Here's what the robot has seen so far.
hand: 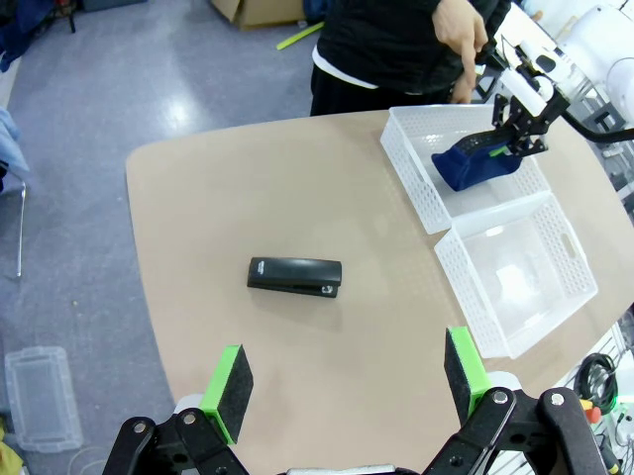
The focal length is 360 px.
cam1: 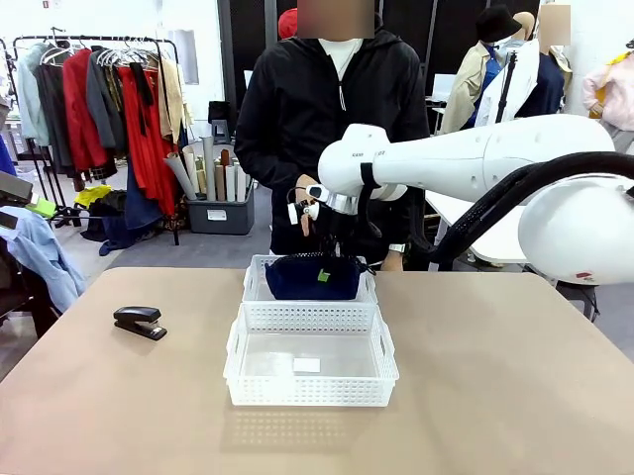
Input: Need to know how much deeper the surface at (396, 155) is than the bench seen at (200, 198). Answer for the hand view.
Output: Approximately 8.2cm.
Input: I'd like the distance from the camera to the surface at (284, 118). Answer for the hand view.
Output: Approximately 176.3cm.
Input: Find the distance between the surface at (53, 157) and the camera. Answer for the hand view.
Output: Approximately 137.1cm.
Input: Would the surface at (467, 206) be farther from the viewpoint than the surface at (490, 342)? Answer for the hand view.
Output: Yes.
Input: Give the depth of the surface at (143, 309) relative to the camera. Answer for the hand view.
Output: Approximately 123.4cm.
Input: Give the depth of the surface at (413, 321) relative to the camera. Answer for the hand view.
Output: Approximately 49.5cm.
